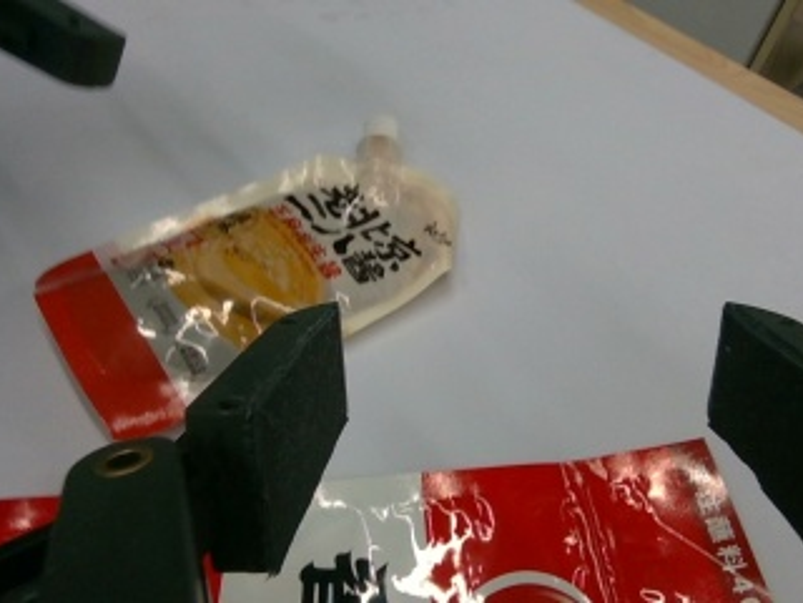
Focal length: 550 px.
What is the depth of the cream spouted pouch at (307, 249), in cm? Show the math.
Actual size: about 15.9 cm
Edge pixels: (70, 368), (438, 184)
Size in the image = sqrt((438 - 70)^2 + (368 - 184)^2) = 411 px
Depth = focal length * actual size / size in the image = 550 * 15.9 / 411 = 21.3 cm
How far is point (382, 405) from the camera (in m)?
0.20
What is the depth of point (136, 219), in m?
0.23
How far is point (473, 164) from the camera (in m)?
0.29
